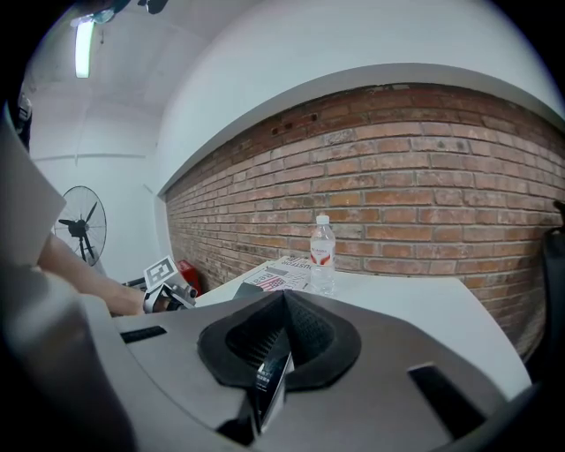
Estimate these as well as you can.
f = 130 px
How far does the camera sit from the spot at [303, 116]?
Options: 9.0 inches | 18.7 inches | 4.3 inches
18.7 inches
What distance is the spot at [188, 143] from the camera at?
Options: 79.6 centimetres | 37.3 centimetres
79.6 centimetres
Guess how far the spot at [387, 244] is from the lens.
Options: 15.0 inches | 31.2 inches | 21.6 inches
15.0 inches
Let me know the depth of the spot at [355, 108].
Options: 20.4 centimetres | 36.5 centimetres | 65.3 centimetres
36.5 centimetres
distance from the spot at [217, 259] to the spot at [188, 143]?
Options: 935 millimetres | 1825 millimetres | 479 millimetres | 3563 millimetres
935 millimetres
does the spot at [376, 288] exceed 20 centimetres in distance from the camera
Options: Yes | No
Yes
